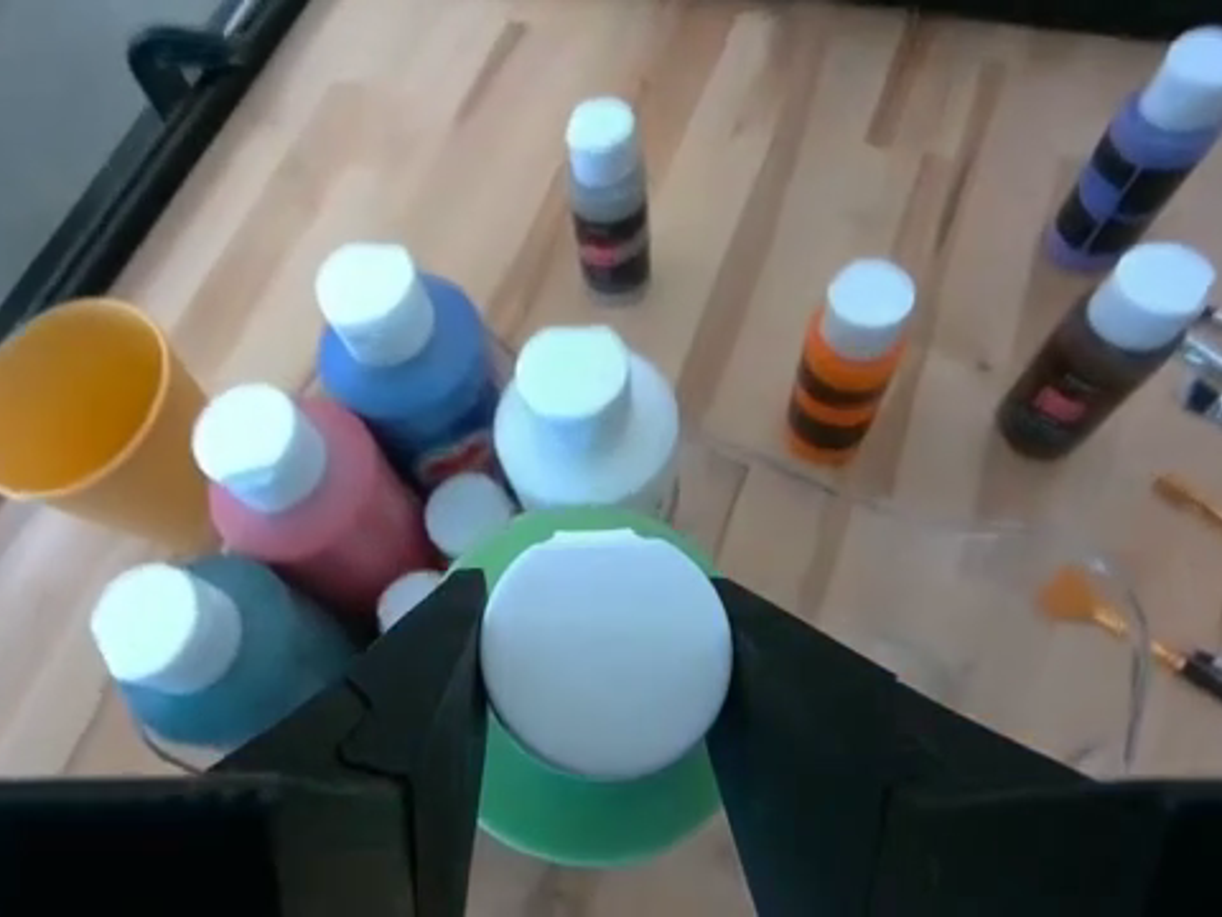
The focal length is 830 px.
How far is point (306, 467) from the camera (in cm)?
21.3
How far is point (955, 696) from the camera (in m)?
0.304
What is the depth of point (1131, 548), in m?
0.313
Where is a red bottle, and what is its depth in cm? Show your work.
Position in the image: (314, 508)
Edges: (271, 563), (360, 421)
Span in pixels = √((360 − 271)² + (563 − 421)²) = 168 px
Actual span ≈ 4.5 cm
Distance from the camera = focal length × actual span ÷ span in pixels = 830 × 4.5 ÷ 168 = 22.2 cm
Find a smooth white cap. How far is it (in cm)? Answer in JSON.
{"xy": [1213, 59], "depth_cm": 28.0}
